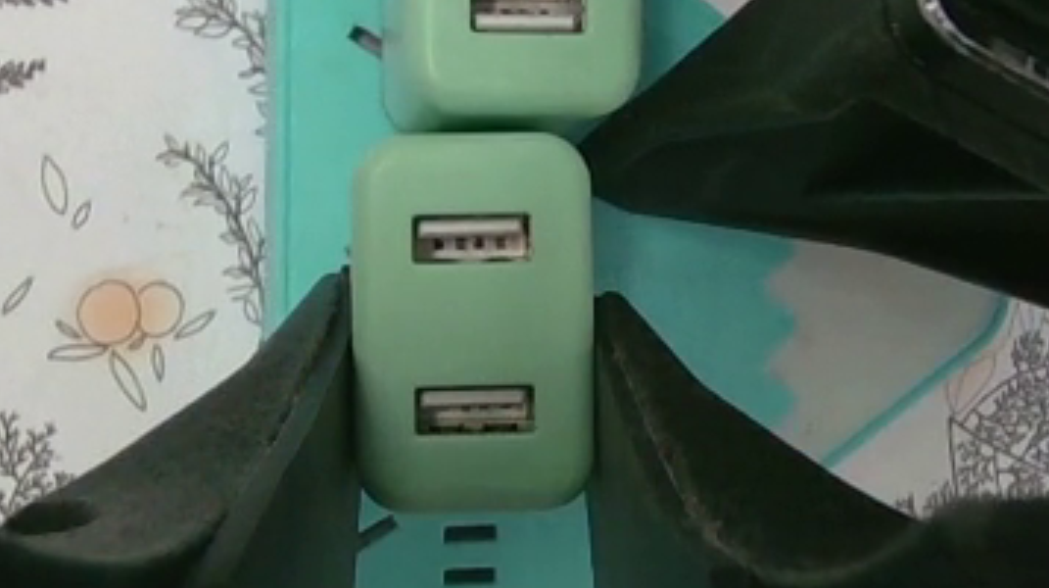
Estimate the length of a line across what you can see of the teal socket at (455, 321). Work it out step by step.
Physical size ≈ 2.6 cm
Edge pixels: (354, 321), (592, 321)
Apparent size = 592 − 354 = 238 px
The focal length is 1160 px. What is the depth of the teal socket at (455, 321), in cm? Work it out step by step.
Distance from the camera = focal length × physical size / apparent size = 1160 × 2.6 / 238 = 12.7 cm
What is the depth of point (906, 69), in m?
0.093
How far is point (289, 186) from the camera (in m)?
0.180
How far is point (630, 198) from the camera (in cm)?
16.5
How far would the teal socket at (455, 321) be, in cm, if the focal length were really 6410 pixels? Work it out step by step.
Distance from the camera = focal length × physical size / apparent size = 6410 × 2.6 / 238 = 70.0 cm
